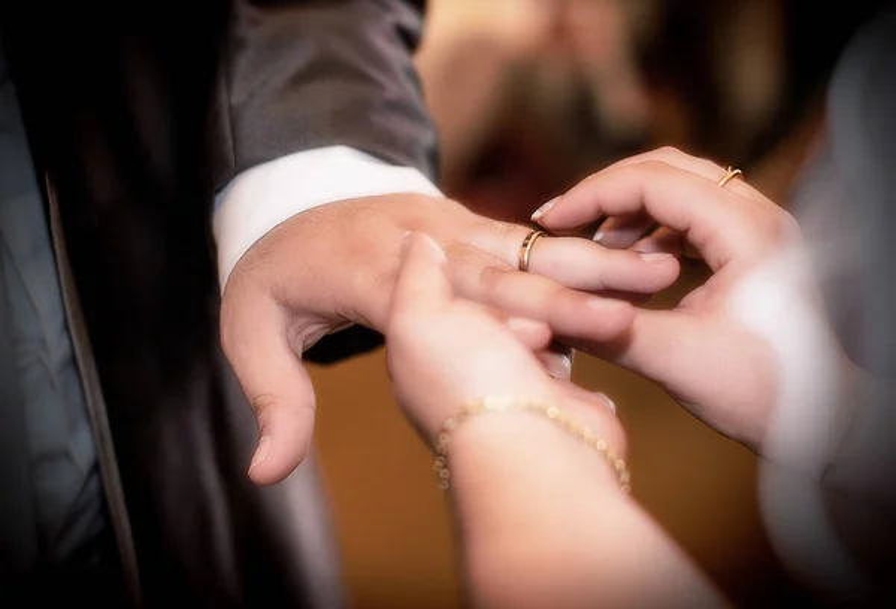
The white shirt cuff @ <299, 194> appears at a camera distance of 43.3 cm.
